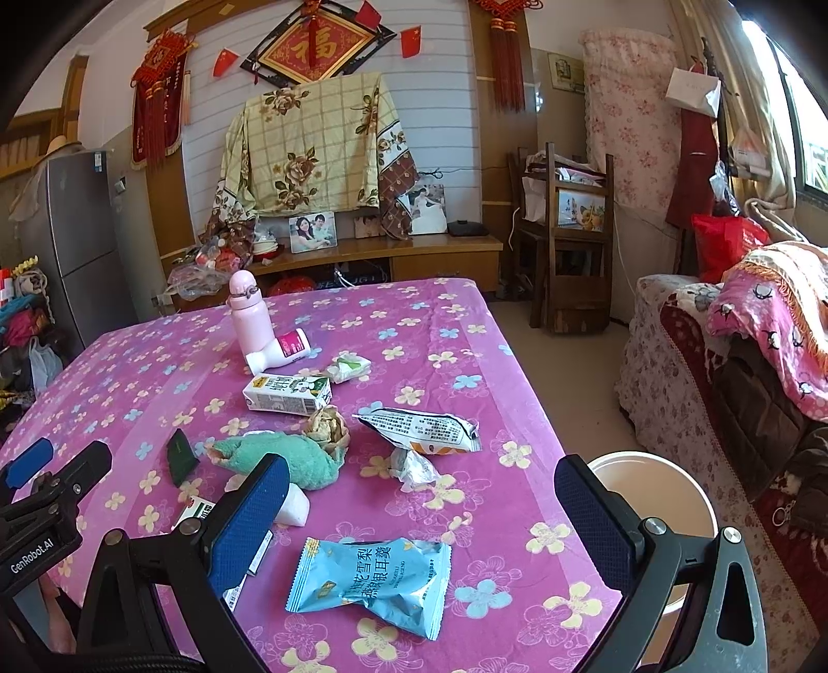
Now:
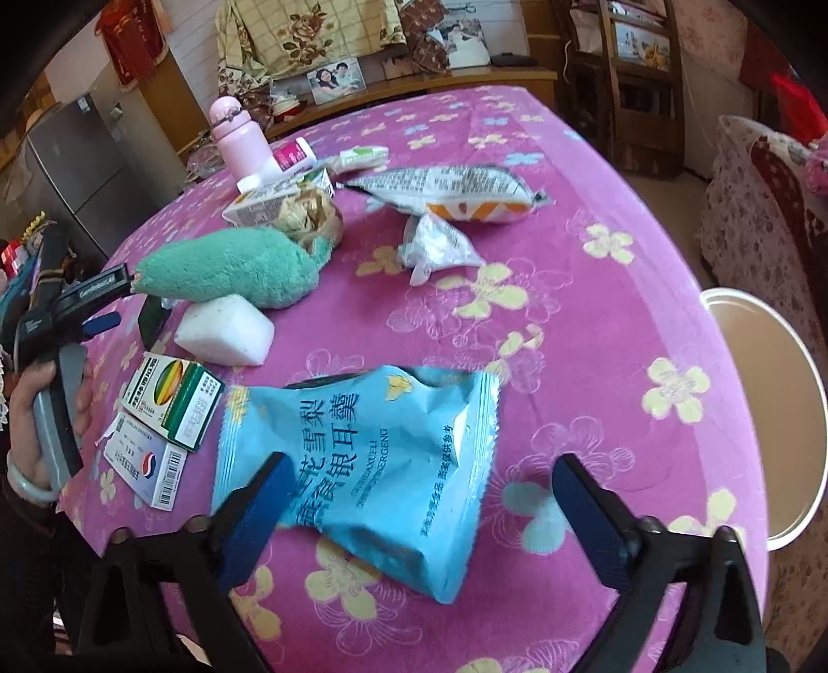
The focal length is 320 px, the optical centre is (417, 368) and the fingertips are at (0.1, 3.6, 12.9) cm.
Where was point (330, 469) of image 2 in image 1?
[373, 579]
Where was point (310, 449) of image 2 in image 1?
[360, 571]
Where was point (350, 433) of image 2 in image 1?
[385, 563]
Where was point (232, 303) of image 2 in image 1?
[293, 490]
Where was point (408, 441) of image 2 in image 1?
[414, 566]
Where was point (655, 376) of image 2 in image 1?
[535, 532]
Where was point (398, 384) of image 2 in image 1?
[408, 544]
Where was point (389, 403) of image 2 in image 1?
[405, 551]
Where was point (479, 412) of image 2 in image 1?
[443, 558]
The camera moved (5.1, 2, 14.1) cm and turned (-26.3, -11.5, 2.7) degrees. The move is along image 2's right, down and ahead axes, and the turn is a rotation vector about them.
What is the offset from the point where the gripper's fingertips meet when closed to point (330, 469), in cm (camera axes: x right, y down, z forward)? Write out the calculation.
Match in image 1: (373, 579)
Lens distortion: noticeable, but triangulation still works here
Without the rotation = (373, 579) rotated by (26.3, 11.5, -2.7) degrees = (446, 407)
Shift in x = 446 - 330 = 116 px
Pixels from centre = 446 - 417 = 29 px
Depth = (focal length * move right - pixels from centre * move ahead) / shift = (320 * 5.1 - 29 * 14.1) / 116 = (1632 - 408.9) / 116 = 1223.1 / 116 = 10.5 cm
Right of the camera ~ -3.0 cm
Down from the camera ~ 3.5 cm
From the fingertips = (right, down, depth) - fingertips = (-3.0, 3.5, 10.5) - (0.1, 3.6, 12.9) = (-3.1, -0.1, -2.4) cm
Would closing now pinch that exact spot? maybe
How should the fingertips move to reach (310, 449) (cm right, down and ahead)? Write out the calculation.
Match in image 1: (360, 571)
Lens distortion: noticeable, but triangulation still works here
Without the rotation = (360, 571) rotated by (26.3, 11.5, -2.7) degrees = (434, 401)
Shift in x = 434 - 310 = 124 px
Pixels from centre = 434 - 417 = 17 px
Depth = (focal length * move right - pixels from centre * move ahead) / shift = (320 * 5.1 - 17 * 14.1) / 124 = (1632 - 239.7) / 124 = 1392.3 / 124 = 11.2 cm
Right of the camera ~ -4.0 cm
Down from the camera ~ 3.0 cm
From the fingertips = (right, down, depth) - fingertips = (-4.0, 3.0, 11.2) - (0.1, 3.6, 12.9) = (-4.1, -0.6, -1.7) cm
Would closing now pinch that exact spot? maybe
